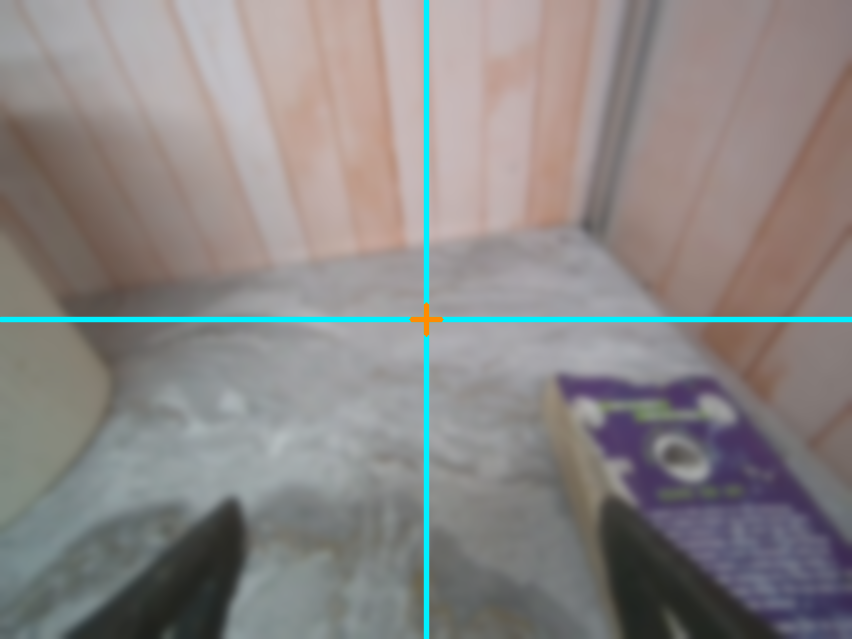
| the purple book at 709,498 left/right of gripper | Right |
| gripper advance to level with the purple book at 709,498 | 7.3 centimetres |
